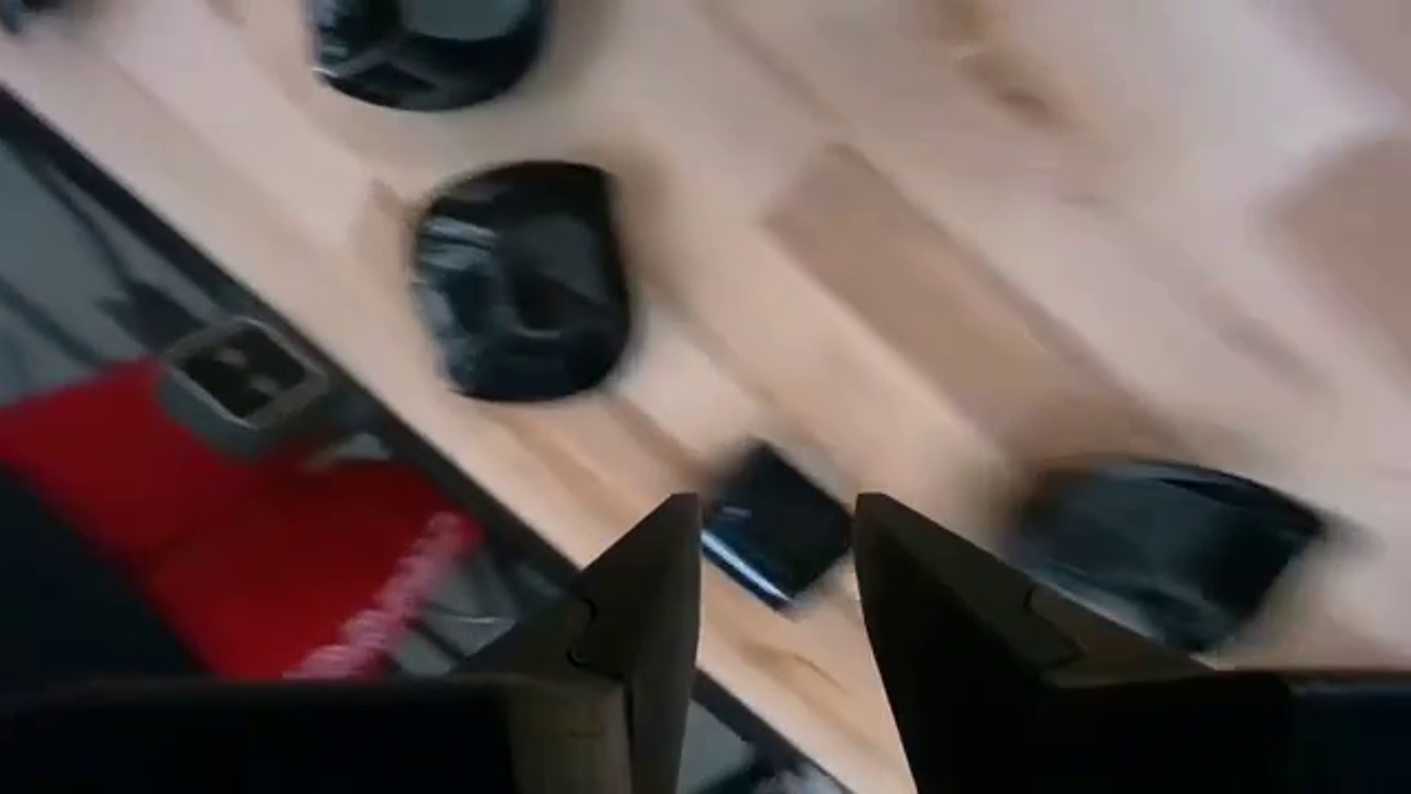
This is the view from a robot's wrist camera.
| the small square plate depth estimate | 11.1 inches |
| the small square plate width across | 2.2 inches |
